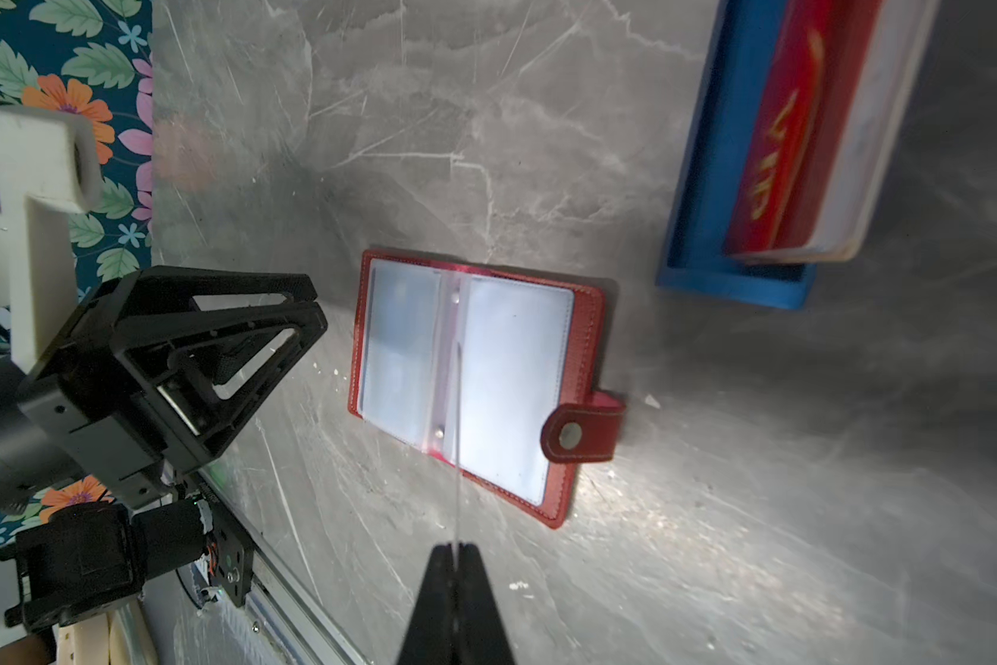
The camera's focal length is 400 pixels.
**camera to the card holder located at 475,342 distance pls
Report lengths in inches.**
8.3 inches.

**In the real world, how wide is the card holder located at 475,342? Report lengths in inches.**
4.1 inches.

